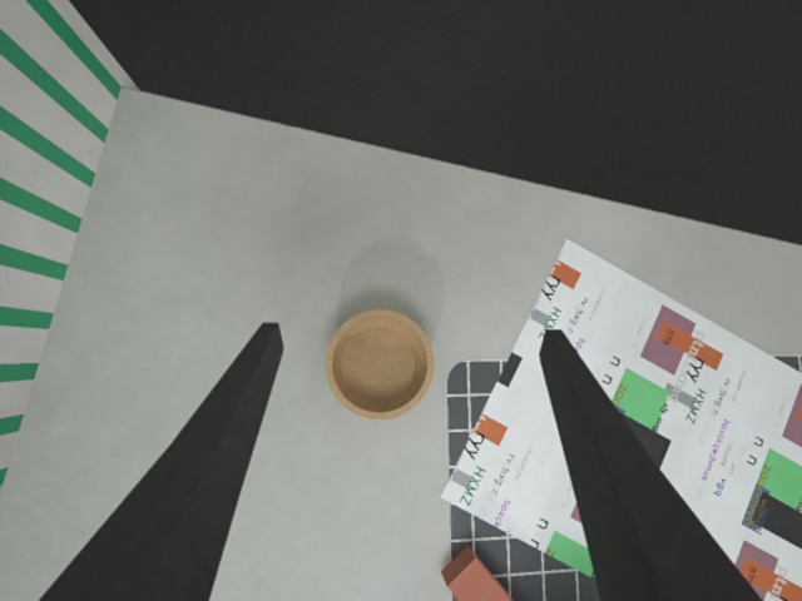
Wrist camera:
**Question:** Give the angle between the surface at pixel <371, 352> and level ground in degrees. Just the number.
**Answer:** 0

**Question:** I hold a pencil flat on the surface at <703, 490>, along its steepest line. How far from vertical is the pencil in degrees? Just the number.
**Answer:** 90

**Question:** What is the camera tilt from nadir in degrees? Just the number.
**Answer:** 10

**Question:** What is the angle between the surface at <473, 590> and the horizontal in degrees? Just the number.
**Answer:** 0

